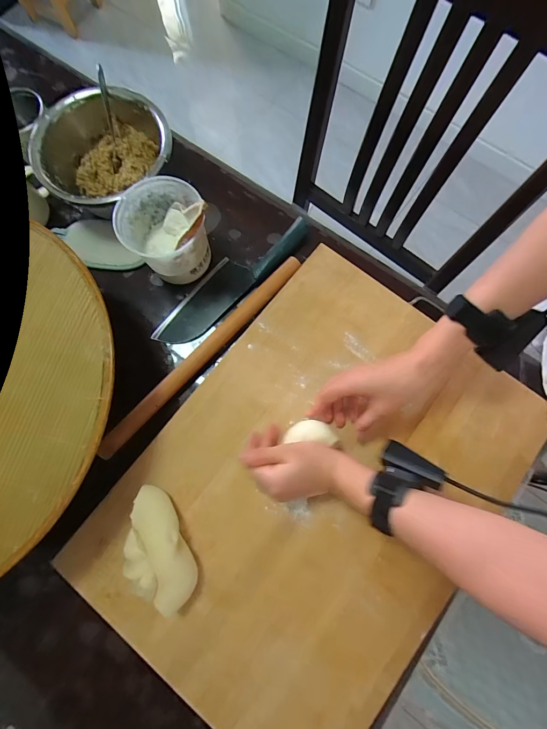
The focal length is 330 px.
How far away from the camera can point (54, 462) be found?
336 millimetres

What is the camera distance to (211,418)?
44.8 centimetres

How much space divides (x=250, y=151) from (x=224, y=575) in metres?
1.807

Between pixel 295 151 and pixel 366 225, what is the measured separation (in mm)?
1059

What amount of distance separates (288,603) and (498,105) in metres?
0.742

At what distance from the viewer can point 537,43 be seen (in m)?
0.407

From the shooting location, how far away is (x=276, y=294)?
1.600ft

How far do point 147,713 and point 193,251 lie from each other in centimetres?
57.6

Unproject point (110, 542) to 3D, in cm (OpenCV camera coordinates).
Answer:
(-20.8, 22.7, 42.1)

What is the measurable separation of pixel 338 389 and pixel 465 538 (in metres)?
0.179

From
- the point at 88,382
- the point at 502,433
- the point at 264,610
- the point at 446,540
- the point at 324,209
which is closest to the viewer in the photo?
the point at 446,540

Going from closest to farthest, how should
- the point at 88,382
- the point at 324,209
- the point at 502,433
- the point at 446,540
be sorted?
the point at 446,540 → the point at 88,382 → the point at 502,433 → the point at 324,209

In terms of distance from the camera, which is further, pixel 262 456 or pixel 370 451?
pixel 370 451

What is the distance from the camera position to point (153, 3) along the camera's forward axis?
6.327 feet

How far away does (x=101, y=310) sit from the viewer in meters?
0.376

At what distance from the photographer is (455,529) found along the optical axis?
0.951 ft

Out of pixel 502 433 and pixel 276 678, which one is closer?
pixel 276 678

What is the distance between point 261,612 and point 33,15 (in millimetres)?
2652

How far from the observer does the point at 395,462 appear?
0.373 metres

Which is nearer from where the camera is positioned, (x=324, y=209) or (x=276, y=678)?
(x=276, y=678)

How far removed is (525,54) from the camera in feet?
1.382

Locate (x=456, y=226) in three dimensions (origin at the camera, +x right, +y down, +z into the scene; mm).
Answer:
(769, -581, 1390)

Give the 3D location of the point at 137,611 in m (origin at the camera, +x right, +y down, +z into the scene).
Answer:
(-0.165, 0.300, 0.401)
